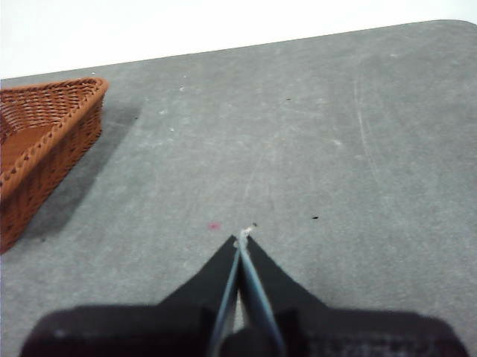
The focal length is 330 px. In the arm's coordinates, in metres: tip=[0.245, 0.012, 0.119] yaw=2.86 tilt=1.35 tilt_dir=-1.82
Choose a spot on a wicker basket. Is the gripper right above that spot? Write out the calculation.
Wicker basket: at (45, 149)
Going straight down, the gripper lands: below the image
Offset right in the image ≈ -0.192 m
Offset up in the image ≈ 0.182 m
Image right, in the arm's axes = (cos(yaw), sin(yaw)) = (cos(2.86), sin(2.86)) = (-0.961, 0.278)
Image up, in the arm's axes = (-sin(yaw), cos(yaw)) = (-0.278, -0.961)
Move = offset right × image right + offset up × image up = -0.192 × (-0.961, 0.278) + 0.182 × (-0.278, -0.961) = (0.134, -0.228) m
Goal = tip + move = (0.245, 0.012) + (0.134, -0.228) = (0.379, -0.216) m
Distance to move = √(0.134² + (-0.228)²) = 0.264 m
Lined up (within 0.02 m)? 0.264 ≥ 0.02, so no
